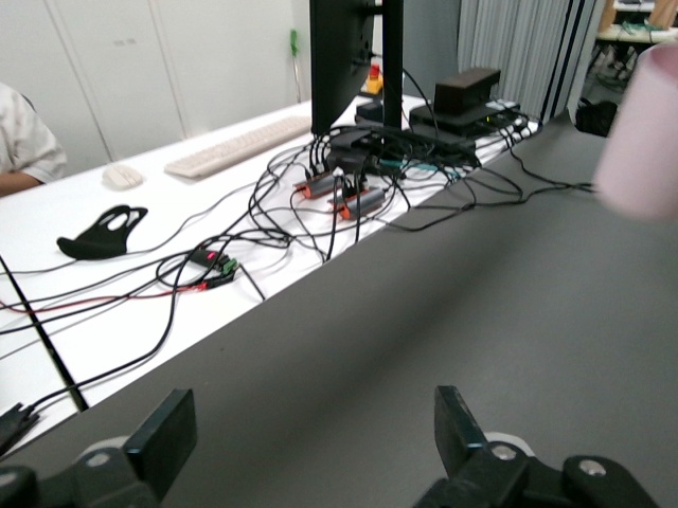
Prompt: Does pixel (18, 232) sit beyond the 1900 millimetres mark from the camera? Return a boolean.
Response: False

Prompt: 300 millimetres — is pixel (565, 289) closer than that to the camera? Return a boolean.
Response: False

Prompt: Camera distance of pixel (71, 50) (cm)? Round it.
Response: 171 centimetres

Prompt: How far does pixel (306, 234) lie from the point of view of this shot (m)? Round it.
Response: 0.72 metres

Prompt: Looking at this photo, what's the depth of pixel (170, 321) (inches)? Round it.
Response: 22 inches

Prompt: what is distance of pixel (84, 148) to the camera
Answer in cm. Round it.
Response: 188 centimetres

